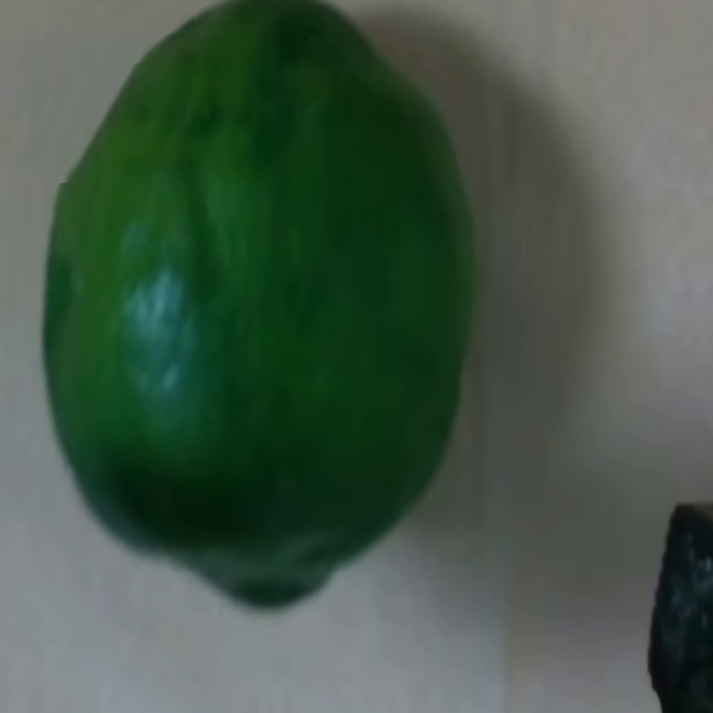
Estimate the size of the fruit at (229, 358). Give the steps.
Actual size ≈ 7.2 cm
Endpoints: (121, 536), (401, 79)
Size in pixels = sqrt((401 - 121)^2 + (536 - 79)^2) = 536 px
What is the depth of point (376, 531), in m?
0.15
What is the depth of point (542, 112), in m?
0.19
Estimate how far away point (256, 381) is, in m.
0.14
